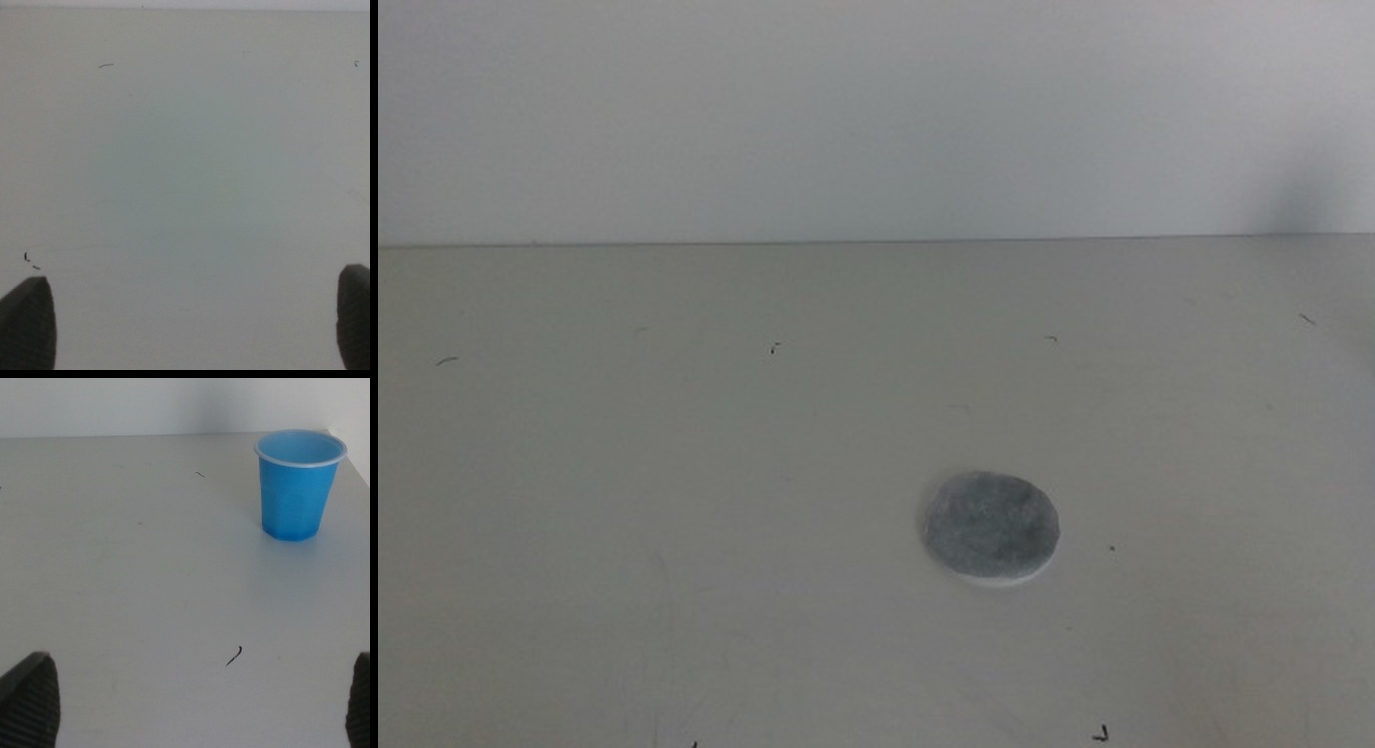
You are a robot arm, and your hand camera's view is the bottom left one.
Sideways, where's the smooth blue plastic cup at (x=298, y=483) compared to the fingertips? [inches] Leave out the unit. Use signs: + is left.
-3.3
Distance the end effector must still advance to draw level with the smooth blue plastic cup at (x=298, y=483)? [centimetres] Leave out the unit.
27.5
